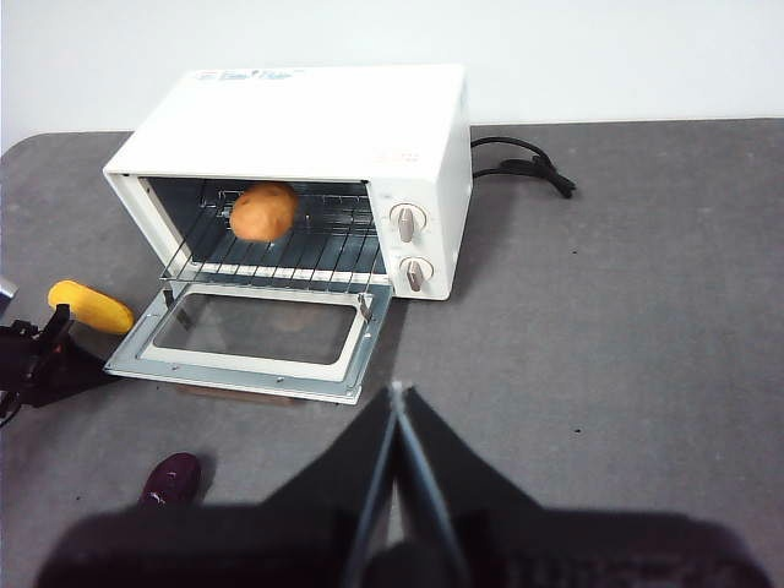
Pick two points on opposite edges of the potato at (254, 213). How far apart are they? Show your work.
Physical size ≈ 7.1 cm
Endpoints: (230, 213), (295, 213)
Size in pixels = 295 − 230 = 65 px
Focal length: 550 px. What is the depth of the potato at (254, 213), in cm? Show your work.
Depth = focal length × physical size / size in pixels = 550 × 7.1 / 65 = 60.1 cm
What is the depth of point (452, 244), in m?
0.621
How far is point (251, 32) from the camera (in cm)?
83.3
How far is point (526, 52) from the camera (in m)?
0.801
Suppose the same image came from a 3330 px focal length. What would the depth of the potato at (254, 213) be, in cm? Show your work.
Depth = focal length × physical size / size in pixels = 3330 × 7.1 / 65 = 363.7 cm
